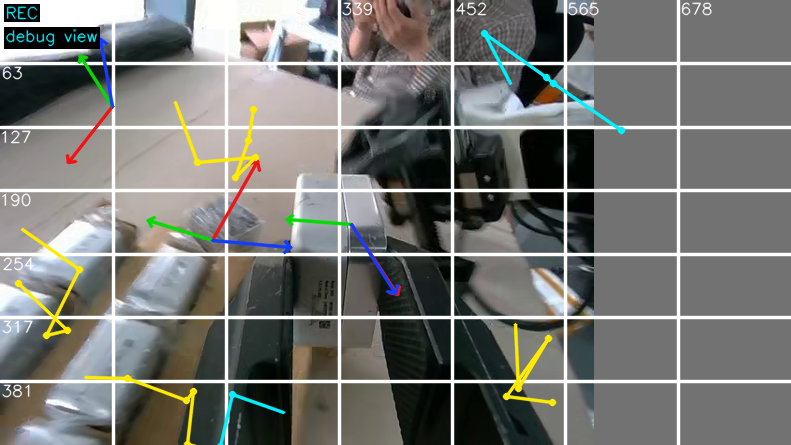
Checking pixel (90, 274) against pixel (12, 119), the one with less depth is pixel (90, 274).
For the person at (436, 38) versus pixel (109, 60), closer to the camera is pixel (109, 60).
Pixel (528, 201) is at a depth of 16.6 centimeters.
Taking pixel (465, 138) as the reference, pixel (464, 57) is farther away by 64.8 centimeters.
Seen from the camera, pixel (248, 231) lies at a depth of 26.8 centimeters.
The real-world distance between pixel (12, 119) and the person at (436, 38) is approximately 81.8 centimeters.
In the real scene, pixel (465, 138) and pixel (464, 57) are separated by 78.7 centimeters, point to point.
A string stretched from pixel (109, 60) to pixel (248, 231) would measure 33.0 centimeters.
